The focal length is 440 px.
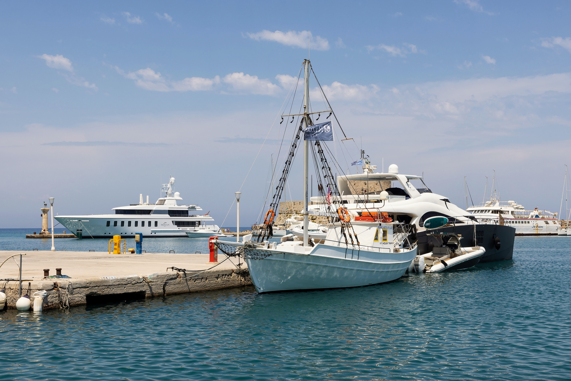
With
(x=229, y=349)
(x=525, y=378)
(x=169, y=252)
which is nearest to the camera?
(x=525, y=378)

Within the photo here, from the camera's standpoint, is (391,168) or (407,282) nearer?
(407,282)

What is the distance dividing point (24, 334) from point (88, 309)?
3064mm

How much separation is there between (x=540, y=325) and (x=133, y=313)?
41.1 ft

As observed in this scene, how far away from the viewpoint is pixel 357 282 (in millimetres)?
19656

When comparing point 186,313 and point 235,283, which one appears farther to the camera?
point 235,283

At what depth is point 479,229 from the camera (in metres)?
32.1

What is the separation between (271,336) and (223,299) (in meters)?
5.36

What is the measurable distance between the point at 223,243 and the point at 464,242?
20259 millimetres

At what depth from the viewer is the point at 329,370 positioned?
9.34 m

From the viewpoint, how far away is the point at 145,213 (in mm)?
73375

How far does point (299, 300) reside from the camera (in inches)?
651

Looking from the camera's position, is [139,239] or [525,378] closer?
[525,378]

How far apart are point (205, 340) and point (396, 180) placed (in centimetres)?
2388

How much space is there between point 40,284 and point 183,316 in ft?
14.9

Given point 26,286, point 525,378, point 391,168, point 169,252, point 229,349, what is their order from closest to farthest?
1. point 525,378
2. point 229,349
3. point 26,286
4. point 169,252
5. point 391,168

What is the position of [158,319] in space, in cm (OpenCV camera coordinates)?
(-388, 391, 1343)

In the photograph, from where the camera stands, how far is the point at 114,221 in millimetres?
70875

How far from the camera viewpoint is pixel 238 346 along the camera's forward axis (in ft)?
36.0

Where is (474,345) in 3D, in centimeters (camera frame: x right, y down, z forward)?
(481, 394, 1125)

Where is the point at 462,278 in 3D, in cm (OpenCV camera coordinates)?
(962, 478, 2392)

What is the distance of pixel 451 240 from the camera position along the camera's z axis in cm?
3070

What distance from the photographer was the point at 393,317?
14344 mm
